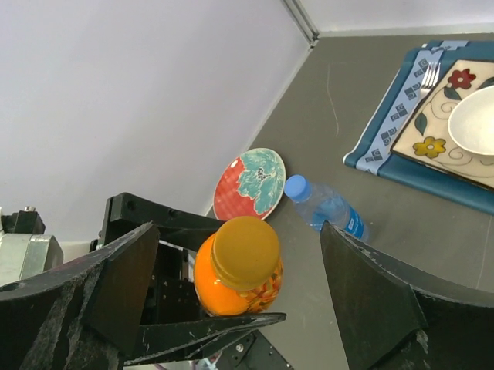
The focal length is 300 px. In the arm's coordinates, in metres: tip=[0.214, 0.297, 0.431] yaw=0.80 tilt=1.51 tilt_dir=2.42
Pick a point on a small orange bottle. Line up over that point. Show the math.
Small orange bottle: pixel (237, 266)
Where the gripper would land: (272, 248)
Error right in the picture ~ -0.018 m
Error up in the picture ~ -0.009 m
Picture right, in the arm's axes = (cos(yaw), sin(yaw)) = (cos(0.80), sin(0.80)) = (0.697, 0.717)
Picture up, in the arm's axes = (-sin(yaw), cos(yaw)) = (-0.717, 0.697)
Move = error right * picture right + error up * picture up = -0.018 * (0.697, 0.717) + (-0.009) * (-0.717, 0.697) = (-0.006, -0.019) m
Target = tip + move = (0.214, 0.297) + (-0.006, -0.019) = (0.208, 0.278) m
Length of the move = sqrt((-0.006)**2 + (-0.019)**2) = 0.01992 m
Lined up before moving (within 0.02 m)? 0.01992 < 0.02, so yes
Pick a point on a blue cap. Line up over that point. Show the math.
Blue cap: pixel (297, 186)
Where the gripper would land: (272, 248)
Error right in the picture ~ -0.054 m (measured in the arm's xy plane; from this camera angle, the point appears right of the landing spot)
Error up in the picture ~ 0.157 m
Picture right, in the arm's axes = (cos(yaw), sin(yaw)) = (cos(0.80), sin(0.80)) = (0.697, 0.717)
Picture up, in the arm's axes = (-sin(yaw), cos(yaw)) = (-0.717, 0.697)
Move = error right * picture right + error up * picture up = -0.054 * (0.697, 0.717) + 0.157 * (-0.717, 0.697) = (-0.150, 0.071) m
Target = tip + move = (0.214, 0.297) + (-0.150, 0.071) = (0.064, 0.368) m
Length of the move = sqrt((-0.150)**2 + 0.071**2) = 0.166 m
Lined up before moving (within 0.02 m)? 0.166 >= 0.02, so no
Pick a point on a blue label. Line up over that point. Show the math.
Blue label: pixel (357, 223)
Where the gripper would land: (272, 248)
Error right in the picture ~ -0.026 m (measured in the arm's xy plane; from this camera angle, the point appears right of the landing spot)
Error up in the picture ~ 0.157 m
Picture right, in the arm's axes = (cos(yaw), sin(yaw)) = (cos(0.80), sin(0.80)) = (0.697, 0.717)
Picture up, in the arm's axes = (-sin(yaw), cos(yaw)) = (-0.717, 0.697)
Move = error right * picture right + error up * picture up = -0.026 * (0.697, 0.717) + 0.157 * (-0.717, 0.697) = (-0.131, 0.091) m
Target = tip + move = (0.214, 0.297) + (-0.131, 0.091) = (0.083, 0.388) m
Length of the move = sqrt((-0.131)**2 + 0.091**2) = 0.160 m
Lined up before moving (within 0.02 m)? 0.160 >= 0.02, so no
